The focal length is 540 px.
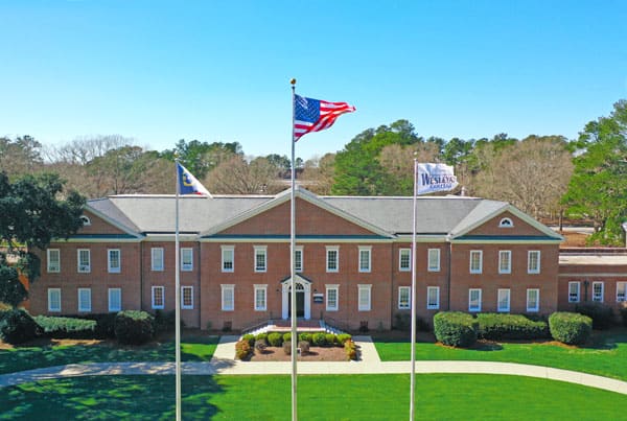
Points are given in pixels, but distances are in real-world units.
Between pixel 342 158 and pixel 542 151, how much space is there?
2896cm

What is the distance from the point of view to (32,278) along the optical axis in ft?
115

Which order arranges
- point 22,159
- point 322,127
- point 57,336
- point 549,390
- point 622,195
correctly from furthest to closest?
1. point 22,159
2. point 622,195
3. point 57,336
4. point 549,390
5. point 322,127

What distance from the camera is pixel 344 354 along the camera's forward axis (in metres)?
33.4

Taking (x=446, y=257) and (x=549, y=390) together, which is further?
(x=446, y=257)

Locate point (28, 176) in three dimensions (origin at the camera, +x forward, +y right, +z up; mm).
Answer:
(34000, -17859, 2163)

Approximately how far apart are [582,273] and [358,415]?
25688mm

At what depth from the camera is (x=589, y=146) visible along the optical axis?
60.0 m

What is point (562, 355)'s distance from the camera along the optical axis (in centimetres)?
3416

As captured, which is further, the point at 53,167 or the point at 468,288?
the point at 53,167

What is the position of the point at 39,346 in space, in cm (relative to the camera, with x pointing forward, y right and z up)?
(3484, -1763, -873)

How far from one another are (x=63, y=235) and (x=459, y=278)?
91.0ft

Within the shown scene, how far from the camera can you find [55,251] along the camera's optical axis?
38.1 metres

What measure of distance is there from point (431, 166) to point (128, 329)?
23030mm

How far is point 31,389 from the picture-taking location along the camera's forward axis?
2761 centimetres

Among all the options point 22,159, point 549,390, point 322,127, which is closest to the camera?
point 322,127

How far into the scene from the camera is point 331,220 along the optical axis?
127 ft

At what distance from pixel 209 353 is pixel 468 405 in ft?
52.3

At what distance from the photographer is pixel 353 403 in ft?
86.0

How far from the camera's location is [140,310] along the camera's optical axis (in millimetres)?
38531

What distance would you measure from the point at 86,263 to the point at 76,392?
13.2 meters

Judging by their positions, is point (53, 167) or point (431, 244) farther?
point (53, 167)

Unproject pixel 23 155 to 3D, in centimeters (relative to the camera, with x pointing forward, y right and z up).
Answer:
(7575, -4052, 774)
